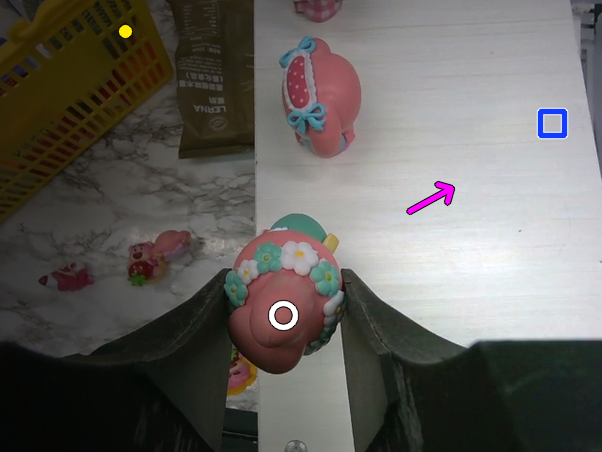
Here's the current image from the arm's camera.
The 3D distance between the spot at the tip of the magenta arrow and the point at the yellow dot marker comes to 18.2 in.
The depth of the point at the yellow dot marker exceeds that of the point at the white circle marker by 14.2 in.
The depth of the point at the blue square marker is 8.5 in.
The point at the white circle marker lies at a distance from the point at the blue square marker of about 8.2 in.
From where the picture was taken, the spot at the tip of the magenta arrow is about 8.3 in away.
